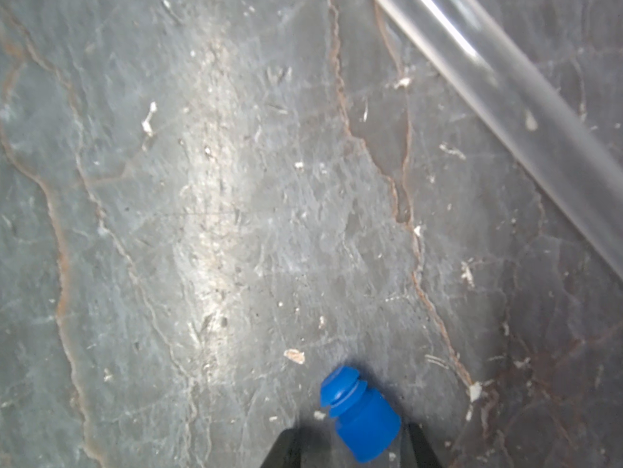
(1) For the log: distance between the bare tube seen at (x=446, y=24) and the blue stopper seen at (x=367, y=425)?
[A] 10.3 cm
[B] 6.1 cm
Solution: A
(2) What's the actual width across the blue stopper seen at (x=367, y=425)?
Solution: 1.6 cm.
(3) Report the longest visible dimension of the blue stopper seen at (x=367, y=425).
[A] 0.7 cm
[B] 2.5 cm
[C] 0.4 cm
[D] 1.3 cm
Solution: B
